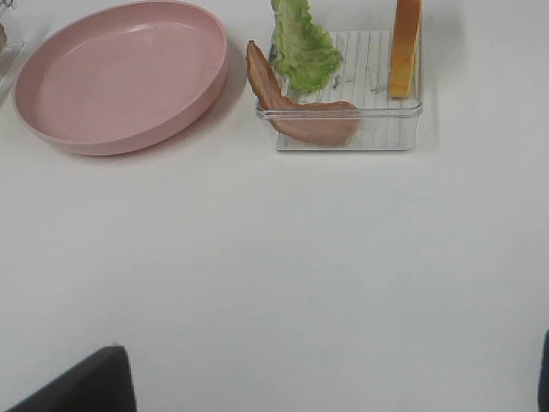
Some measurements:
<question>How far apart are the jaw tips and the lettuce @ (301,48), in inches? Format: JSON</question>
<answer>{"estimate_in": 15.9}</answer>
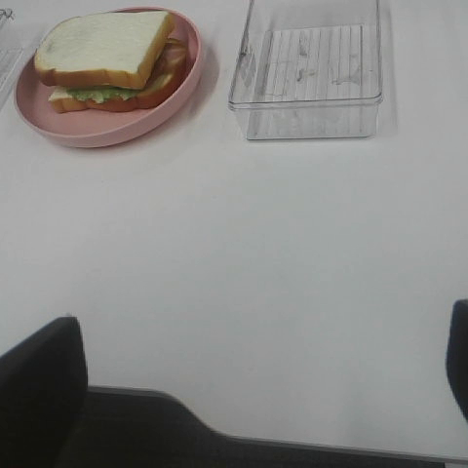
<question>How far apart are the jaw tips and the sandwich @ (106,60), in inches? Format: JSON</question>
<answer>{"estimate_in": 17.2}</answer>
